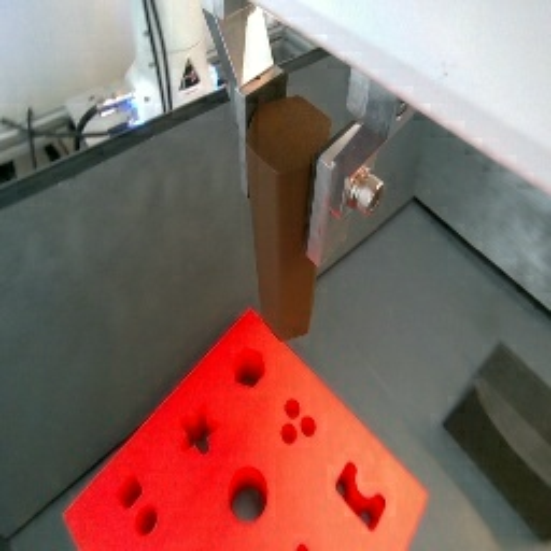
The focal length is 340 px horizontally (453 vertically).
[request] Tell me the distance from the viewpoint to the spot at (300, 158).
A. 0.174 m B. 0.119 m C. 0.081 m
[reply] B. 0.119 m
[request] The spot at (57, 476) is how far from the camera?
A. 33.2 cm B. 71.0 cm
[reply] A. 33.2 cm
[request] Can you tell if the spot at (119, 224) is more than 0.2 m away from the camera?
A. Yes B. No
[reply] A. Yes
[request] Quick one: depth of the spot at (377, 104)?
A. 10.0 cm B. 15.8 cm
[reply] A. 10.0 cm
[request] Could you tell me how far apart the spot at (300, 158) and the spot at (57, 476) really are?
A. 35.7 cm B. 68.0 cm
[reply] A. 35.7 cm
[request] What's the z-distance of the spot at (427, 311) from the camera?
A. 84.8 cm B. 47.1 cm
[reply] B. 47.1 cm
